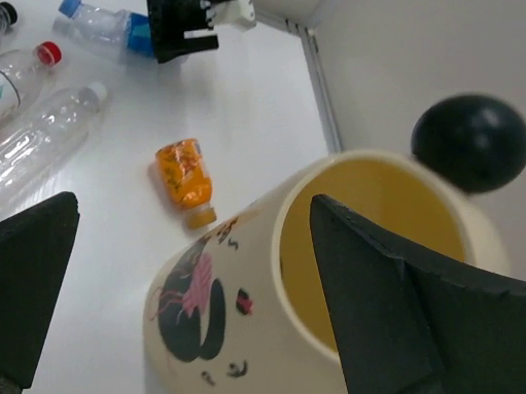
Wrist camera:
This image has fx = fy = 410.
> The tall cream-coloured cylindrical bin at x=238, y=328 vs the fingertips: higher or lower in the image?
Lower
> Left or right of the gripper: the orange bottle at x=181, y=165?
left
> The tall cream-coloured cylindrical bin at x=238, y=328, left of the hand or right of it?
right
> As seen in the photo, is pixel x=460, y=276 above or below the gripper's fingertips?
Below
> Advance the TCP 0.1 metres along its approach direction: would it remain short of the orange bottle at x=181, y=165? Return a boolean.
True
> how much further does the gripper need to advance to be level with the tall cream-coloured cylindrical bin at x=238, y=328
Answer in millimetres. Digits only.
16
